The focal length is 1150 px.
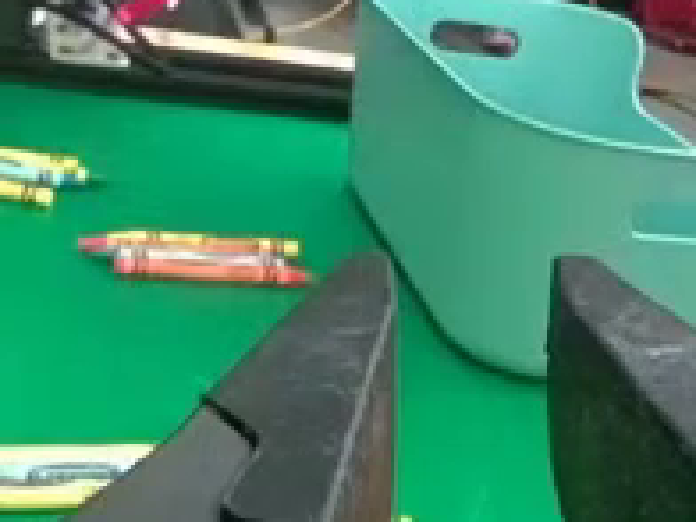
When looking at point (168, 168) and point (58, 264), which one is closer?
point (58, 264)

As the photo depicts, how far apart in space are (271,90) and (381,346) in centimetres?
70.8

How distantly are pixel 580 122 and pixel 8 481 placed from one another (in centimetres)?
45.3

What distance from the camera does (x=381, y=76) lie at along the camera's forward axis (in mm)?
596

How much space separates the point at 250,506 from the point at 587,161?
0.400 m

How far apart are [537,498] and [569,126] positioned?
340mm

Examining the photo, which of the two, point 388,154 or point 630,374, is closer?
point 630,374

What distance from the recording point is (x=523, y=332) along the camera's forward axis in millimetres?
497

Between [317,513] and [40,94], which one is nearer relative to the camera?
[317,513]

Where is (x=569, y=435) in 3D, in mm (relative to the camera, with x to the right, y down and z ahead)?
(19, 14, 100)

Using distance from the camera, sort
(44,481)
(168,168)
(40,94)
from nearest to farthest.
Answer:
(44,481)
(168,168)
(40,94)

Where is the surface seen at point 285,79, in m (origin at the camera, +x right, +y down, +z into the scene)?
(-0.044, -0.129, 0.815)

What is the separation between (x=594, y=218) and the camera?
18.24 inches

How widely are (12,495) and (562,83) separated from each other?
1.506 ft

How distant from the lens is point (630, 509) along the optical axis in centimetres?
8.6

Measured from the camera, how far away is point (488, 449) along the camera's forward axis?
1.512ft

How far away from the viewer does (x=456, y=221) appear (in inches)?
19.86

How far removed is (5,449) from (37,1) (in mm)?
410

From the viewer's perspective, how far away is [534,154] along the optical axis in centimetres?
45.4

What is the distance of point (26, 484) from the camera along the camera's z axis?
14.82 inches

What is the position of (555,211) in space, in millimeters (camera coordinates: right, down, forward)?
(83, -21, 464)

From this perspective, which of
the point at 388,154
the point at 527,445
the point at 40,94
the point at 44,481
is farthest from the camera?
the point at 40,94

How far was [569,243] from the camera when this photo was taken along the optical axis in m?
0.470
